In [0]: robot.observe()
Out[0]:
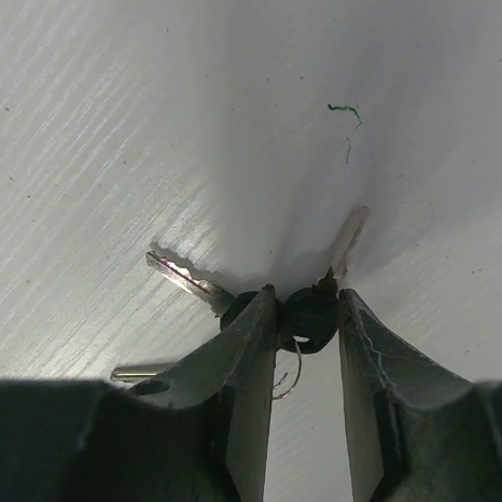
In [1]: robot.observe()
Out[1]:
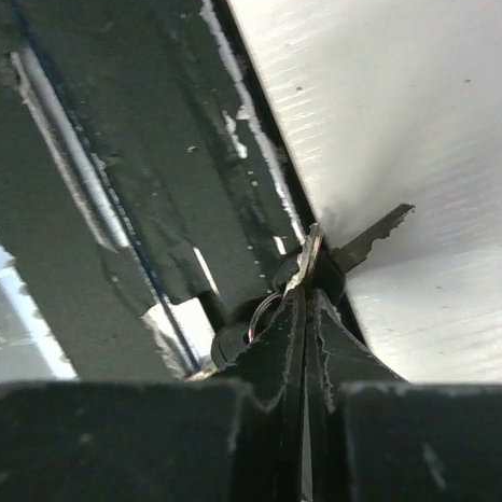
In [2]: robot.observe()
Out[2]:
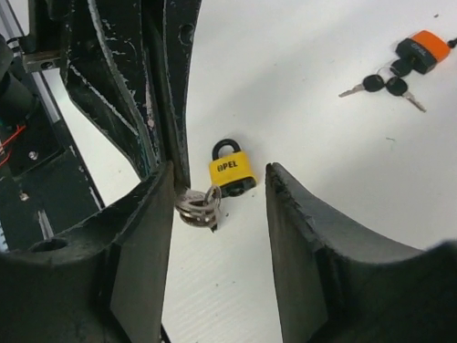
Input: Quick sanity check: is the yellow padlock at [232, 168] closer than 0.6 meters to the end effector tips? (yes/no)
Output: yes
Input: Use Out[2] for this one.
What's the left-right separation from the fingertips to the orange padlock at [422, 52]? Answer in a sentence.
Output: For the fingers to line up with the orange padlock at [422, 52], the hand should shift 0.229 meters to the right.
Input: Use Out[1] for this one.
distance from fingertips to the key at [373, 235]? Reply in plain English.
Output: Straight-line range from the fingertips to the key at [373, 235]: 0.029 meters.
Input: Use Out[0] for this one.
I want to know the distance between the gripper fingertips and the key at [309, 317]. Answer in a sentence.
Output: The separation between the fingertips and the key at [309, 317] measures 0.009 meters.
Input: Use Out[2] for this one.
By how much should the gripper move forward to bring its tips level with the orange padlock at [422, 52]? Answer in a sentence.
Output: Along where the gripper points, the separation between its tips and the orange padlock at [422, 52] is 0.265 meters.
